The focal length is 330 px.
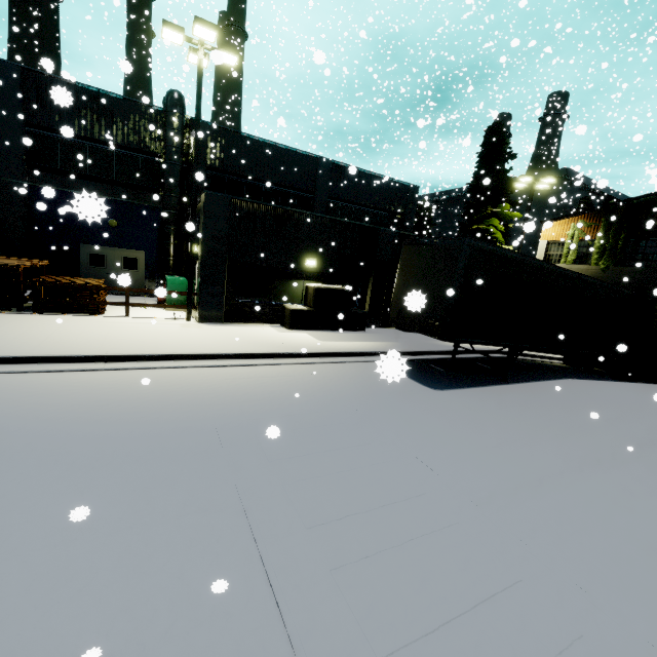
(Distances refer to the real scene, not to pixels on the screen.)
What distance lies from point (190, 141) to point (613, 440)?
22.1 metres

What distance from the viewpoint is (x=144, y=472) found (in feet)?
14.5

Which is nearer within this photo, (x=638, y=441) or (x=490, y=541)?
(x=490, y=541)

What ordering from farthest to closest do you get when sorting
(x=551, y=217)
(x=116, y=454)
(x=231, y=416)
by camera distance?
1. (x=551, y=217)
2. (x=231, y=416)
3. (x=116, y=454)

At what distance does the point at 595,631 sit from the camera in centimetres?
304

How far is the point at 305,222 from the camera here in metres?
14.4

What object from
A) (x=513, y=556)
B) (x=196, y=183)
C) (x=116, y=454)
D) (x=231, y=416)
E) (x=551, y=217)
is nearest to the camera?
(x=513, y=556)

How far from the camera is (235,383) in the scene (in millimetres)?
7945

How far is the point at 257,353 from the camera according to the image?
32.3ft

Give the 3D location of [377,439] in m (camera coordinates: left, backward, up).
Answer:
(-0.90, -6.08, -2.06)

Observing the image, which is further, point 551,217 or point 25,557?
point 551,217

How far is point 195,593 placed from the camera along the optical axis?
9.62 feet

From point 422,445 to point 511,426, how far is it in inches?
109

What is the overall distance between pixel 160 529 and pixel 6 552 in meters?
1.30

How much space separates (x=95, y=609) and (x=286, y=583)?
158cm

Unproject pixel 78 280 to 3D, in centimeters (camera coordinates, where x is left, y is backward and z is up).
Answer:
(938, -1233, 179)

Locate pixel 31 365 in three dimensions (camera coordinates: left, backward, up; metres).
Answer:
(6.62, -7.32, -0.83)

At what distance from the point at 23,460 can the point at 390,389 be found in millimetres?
7297

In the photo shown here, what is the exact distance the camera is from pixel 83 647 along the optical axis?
8.04 ft

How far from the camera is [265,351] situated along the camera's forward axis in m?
9.98

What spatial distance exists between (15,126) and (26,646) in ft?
69.2

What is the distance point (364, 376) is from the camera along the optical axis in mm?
9750

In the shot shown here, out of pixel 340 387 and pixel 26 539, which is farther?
pixel 340 387
